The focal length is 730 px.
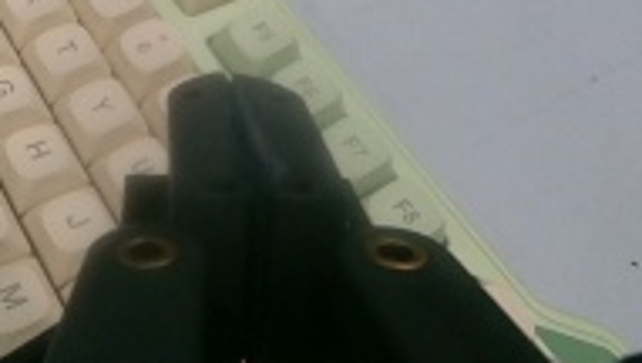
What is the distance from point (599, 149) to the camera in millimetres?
262

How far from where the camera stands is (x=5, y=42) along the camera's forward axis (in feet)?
0.551

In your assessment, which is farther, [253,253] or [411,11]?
[411,11]

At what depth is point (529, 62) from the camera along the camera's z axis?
0.274 m

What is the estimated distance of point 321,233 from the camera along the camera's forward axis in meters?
0.082

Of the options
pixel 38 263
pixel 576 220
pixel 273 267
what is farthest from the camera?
pixel 576 220

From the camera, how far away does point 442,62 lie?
26.0 cm

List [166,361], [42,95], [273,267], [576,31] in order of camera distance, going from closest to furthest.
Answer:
1. [166,361]
2. [273,267]
3. [42,95]
4. [576,31]

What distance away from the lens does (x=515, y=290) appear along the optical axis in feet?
0.572

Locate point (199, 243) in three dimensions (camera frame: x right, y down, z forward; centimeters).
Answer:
(-1.2, 0.6, 7.4)

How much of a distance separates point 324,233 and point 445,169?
15.7cm

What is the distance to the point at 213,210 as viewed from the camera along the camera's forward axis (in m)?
0.081

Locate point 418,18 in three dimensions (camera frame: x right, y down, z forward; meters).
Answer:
(0.034, -0.058, 0.268)

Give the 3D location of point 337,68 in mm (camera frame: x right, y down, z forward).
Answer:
(4, -30, 194)

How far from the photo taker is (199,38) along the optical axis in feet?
0.623

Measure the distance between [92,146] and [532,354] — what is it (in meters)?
0.120

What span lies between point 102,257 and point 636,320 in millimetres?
194

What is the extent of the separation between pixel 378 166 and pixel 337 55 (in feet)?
0.267

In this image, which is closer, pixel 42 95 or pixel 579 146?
pixel 42 95

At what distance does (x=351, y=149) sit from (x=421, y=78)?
85 millimetres

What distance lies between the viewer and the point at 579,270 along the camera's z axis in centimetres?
23.2
